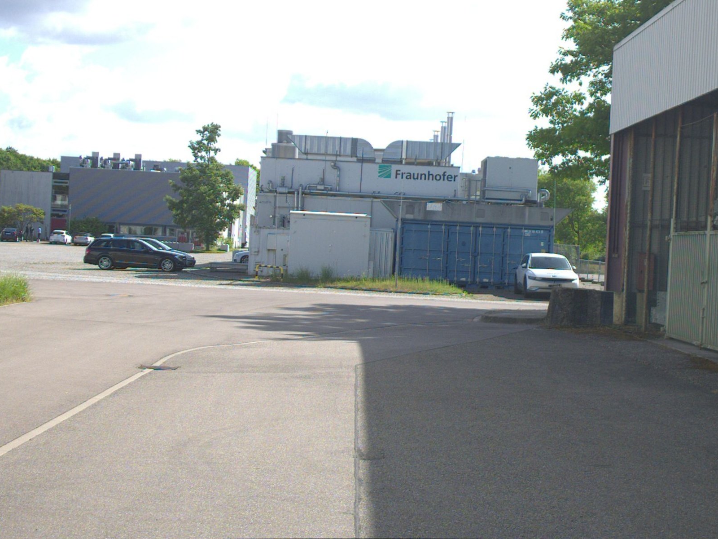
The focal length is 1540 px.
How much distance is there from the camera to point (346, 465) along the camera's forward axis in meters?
10.7

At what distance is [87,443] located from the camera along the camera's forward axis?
11739 millimetres

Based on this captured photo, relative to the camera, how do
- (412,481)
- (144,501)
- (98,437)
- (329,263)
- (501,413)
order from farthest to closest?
(329,263)
(501,413)
(98,437)
(412,481)
(144,501)

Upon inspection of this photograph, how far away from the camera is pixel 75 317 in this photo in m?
26.9

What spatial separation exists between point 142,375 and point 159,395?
7.54 ft

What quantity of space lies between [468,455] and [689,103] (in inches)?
587

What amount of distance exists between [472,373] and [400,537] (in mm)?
10738

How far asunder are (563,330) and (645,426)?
15348mm

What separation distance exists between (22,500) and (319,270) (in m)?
48.9

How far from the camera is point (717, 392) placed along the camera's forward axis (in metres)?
17.3

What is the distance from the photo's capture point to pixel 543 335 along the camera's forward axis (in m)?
27.4

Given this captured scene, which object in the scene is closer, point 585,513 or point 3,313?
point 585,513

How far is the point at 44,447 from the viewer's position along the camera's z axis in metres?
11.5

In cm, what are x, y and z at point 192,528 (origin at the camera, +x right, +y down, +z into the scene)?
(-88, 136, 815)

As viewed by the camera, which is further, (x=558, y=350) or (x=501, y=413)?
(x=558, y=350)

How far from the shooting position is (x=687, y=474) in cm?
1074

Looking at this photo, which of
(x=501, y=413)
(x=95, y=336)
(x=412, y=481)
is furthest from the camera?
(x=95, y=336)

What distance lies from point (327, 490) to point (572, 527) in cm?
174

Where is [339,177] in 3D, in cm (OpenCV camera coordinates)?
(-85, -394, 6610)

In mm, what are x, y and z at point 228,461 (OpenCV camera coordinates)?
(-916, 1338, 10798)

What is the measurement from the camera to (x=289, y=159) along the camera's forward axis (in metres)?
66.1

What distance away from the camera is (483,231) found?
2354 inches

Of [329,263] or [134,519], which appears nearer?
[134,519]
